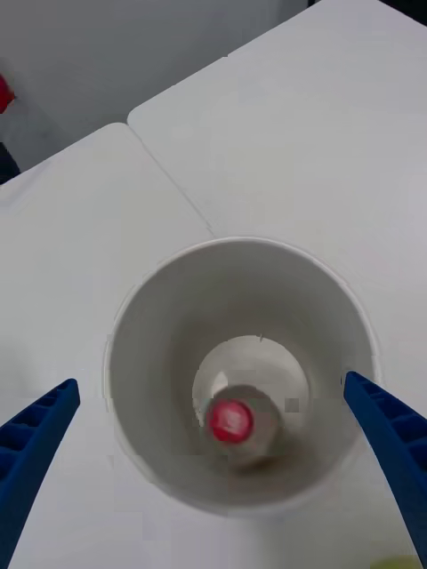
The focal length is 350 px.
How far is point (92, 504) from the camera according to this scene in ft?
1.44

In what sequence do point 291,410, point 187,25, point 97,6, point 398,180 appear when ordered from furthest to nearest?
point 187,25 → point 97,6 → point 398,180 → point 291,410

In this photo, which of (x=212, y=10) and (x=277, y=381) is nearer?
(x=277, y=381)

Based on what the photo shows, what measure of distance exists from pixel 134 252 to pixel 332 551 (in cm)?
47.6

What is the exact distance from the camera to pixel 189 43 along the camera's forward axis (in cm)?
109.1

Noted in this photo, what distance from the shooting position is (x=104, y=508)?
17.18 inches

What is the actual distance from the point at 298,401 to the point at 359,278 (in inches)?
7.80

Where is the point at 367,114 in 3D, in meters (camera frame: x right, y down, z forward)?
(0.288, -0.316, 0.630)

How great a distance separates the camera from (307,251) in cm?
52.8

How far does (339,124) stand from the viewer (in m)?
0.63

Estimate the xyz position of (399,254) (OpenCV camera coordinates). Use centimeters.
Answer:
(27.7, -4.7, 50.7)

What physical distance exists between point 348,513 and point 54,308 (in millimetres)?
493

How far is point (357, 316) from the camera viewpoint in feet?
0.90

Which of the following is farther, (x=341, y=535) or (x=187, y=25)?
(x=187, y=25)

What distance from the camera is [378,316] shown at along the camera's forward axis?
1.568 ft

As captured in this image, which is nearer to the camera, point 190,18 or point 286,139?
point 286,139

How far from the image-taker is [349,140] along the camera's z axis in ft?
2.00

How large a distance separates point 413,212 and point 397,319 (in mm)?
180

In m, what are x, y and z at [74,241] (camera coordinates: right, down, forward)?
(-0.234, -0.079, 0.603)

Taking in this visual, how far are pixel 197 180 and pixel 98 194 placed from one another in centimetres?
18.3

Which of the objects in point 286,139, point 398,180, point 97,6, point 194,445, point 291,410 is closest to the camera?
point 194,445

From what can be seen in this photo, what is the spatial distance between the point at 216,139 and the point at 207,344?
1.300 ft

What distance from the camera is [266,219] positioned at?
22.09 inches
